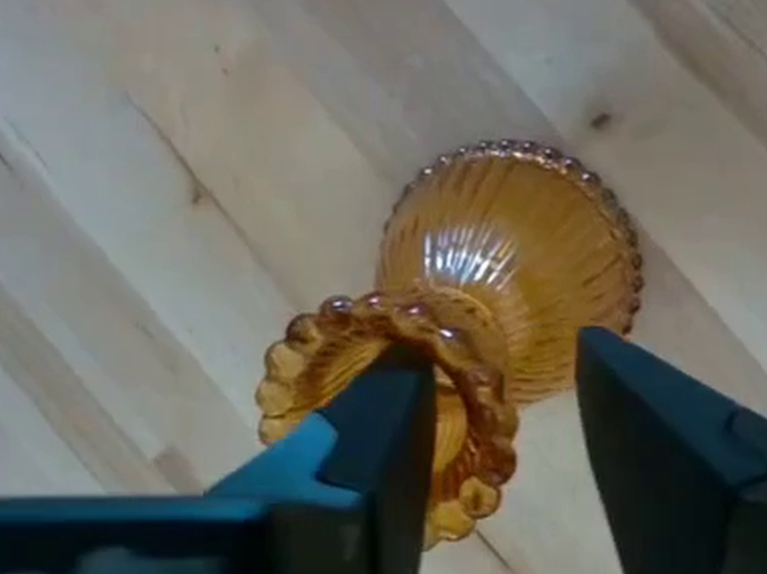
The amber holder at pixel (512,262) is located 2.6 cm from the end effector's fingertips.
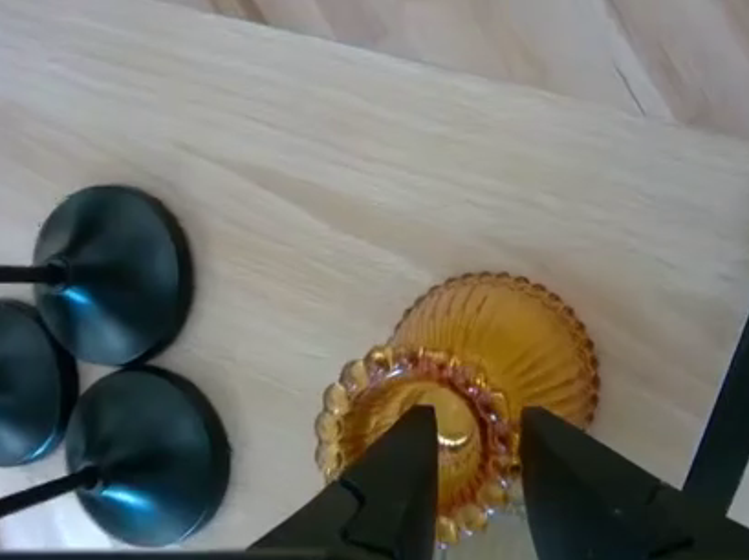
The black candle stick holder at pixel (0,388) is located 20.3 cm from the end effector's fingertips.
